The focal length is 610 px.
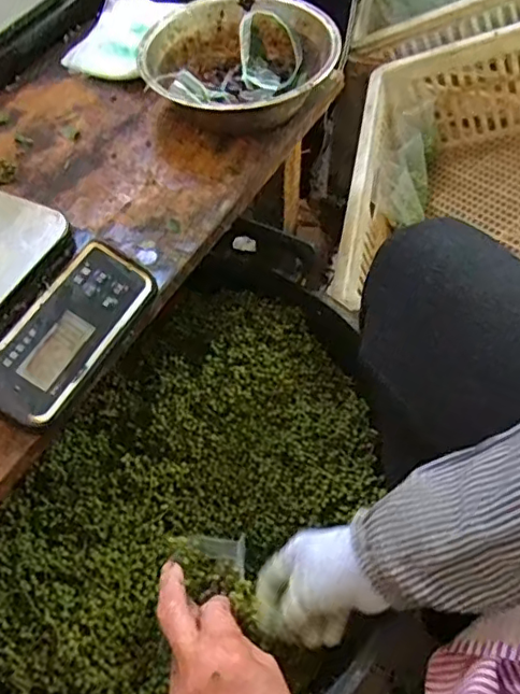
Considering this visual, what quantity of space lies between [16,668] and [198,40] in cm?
61.1

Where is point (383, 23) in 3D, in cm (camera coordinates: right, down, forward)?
(19.8, -51.9, 97.4)

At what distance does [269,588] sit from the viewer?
1.599ft

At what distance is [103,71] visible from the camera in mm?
658

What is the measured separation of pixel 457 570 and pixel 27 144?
54.0cm

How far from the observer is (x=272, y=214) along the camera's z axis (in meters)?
0.813

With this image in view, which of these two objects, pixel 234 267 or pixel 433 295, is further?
pixel 234 267

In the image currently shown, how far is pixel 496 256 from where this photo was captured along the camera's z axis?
18.38 inches

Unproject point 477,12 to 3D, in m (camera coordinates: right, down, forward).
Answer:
(0.309, -0.474, 0.862)

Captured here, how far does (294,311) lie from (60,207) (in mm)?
256

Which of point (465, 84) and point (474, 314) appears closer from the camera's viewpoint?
point (474, 314)

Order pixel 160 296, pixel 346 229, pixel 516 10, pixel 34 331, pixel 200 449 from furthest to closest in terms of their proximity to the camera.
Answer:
pixel 516 10
pixel 346 229
pixel 200 449
pixel 160 296
pixel 34 331

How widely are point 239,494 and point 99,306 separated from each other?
9.39 inches

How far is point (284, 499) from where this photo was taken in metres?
0.587

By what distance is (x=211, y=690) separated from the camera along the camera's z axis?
350 millimetres

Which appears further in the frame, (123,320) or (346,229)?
(346,229)

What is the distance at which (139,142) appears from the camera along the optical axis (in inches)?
23.48

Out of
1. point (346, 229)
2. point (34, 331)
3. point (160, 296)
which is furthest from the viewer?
point (346, 229)

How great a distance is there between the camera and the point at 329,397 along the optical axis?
0.623 m

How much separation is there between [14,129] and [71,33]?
17.0 centimetres

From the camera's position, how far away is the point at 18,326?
0.431 meters

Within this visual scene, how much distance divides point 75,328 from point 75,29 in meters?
0.453

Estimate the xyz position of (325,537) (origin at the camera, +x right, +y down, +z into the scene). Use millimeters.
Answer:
(48, 141, 457)
